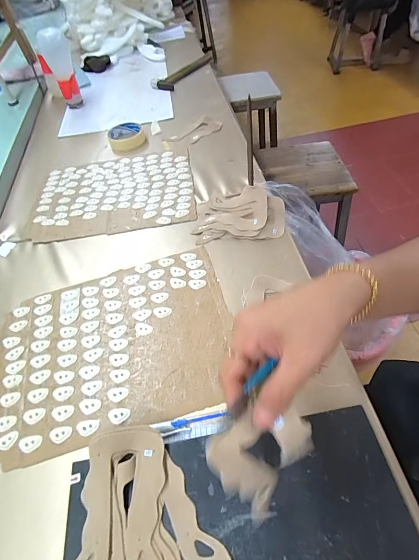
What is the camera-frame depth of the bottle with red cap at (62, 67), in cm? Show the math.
Edge pixels: (50, 27), (69, 107)
Physical size across the view ≈ 22.1 cm
Size in pixels = √((69 − 50)² + (107 − 27)²) = 82 px
Focal length ≈ 310 px
Distance = focal length × physical size ÷ size in pixels = 310 × 22.1 ÷ 82 = 83.5 cm
